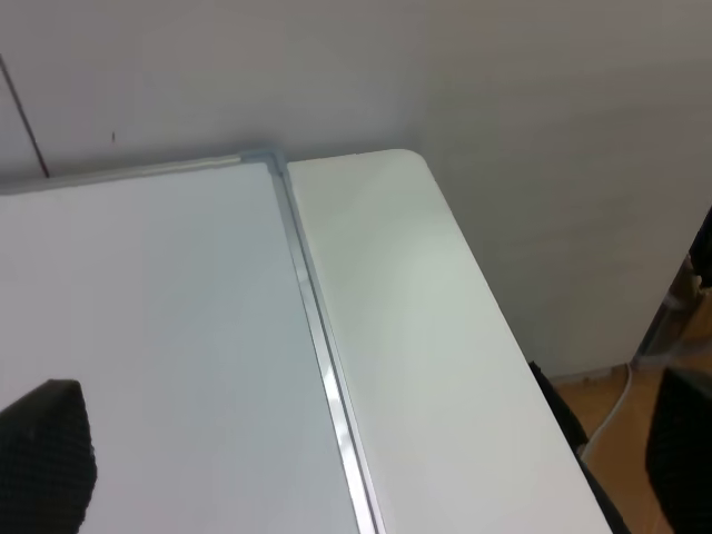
Depth to point x=631, y=406, please. Round it. Reply in plain English.
Answer:
The depth is 1.37 m.
how far is it point x=535, y=432 to point x=580, y=364
Round it. Reply in plain English.
Answer:
Around 0.86 m.
Find the distance between point x=575, y=23 and point x=631, y=406. Round it. Reply in plain English.
Answer:
That's roughly 0.90 m.
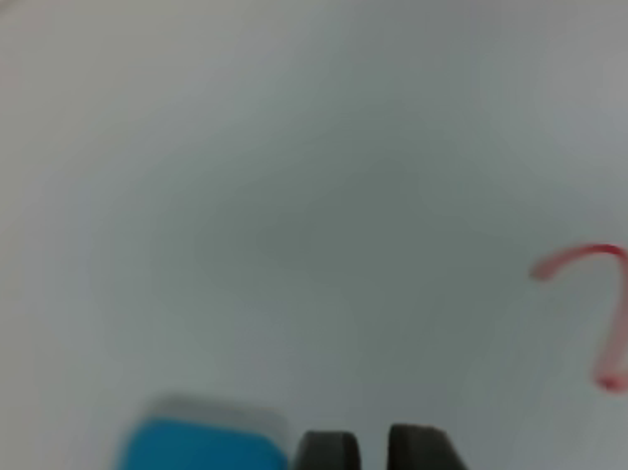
Depth to point x=331, y=367, please. Round it. Reply in plain English.
Answer:
The depth is 0.31 m.
how far is it point x=276, y=434 to point x=462, y=27
Round it. Reply in plain English.
Answer:
Around 0.16 m.
Find the distance between point x=331, y=367 and point x=610, y=215. Round it. Reply in plain English.
Answer:
That's roughly 0.10 m.
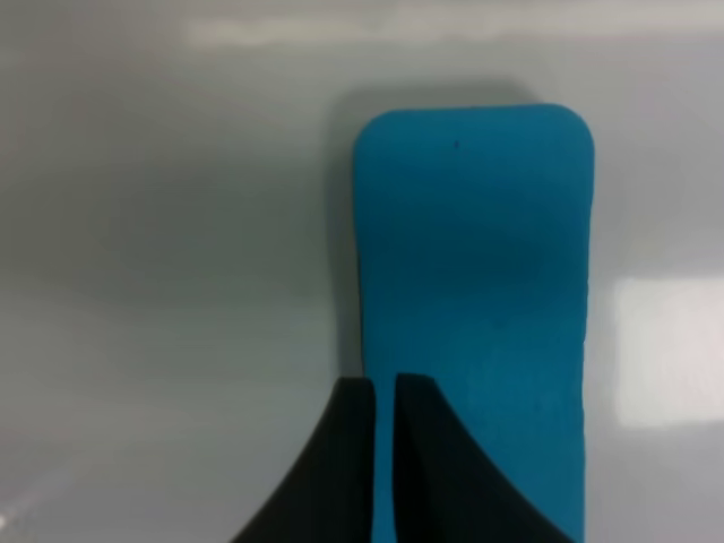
Depth to point x=175, y=287, please. Round it. Reply in plain English.
Answer:
The depth is 0.17 m.
how far is it point x=683, y=63 to point x=387, y=282
Round it. Reply in plain English.
Answer:
Around 0.08 m.
Find the distance between point x=108, y=268 and point x=568, y=493. Round it. Reply in plain English.
Answer:
That's roughly 0.12 m.
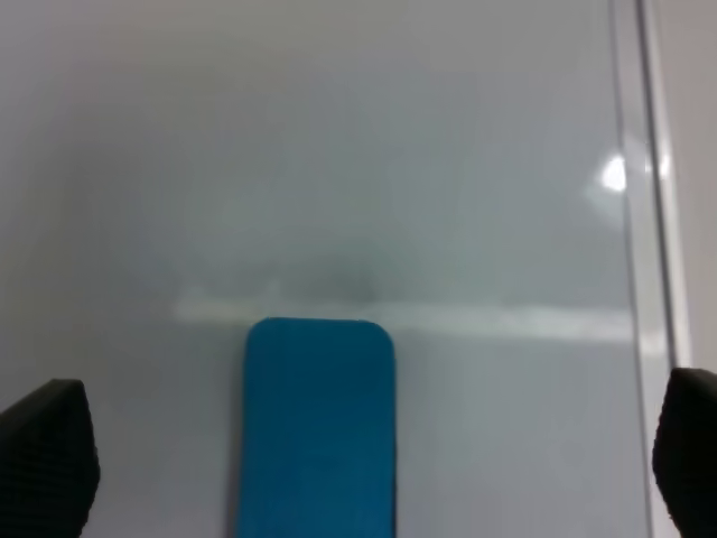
Depth to point x=403, y=129, please. Round it. Reply in plain English.
Answer:
The depth is 0.27 m.
how far is it point x=250, y=174 to point x=66, y=467
Round it. Reply in plain English.
Answer:
Around 0.17 m.
Find the distance between point x=403, y=129 and point x=278, y=494. Round it. Reply in plain English.
Answer:
That's roughly 0.14 m.
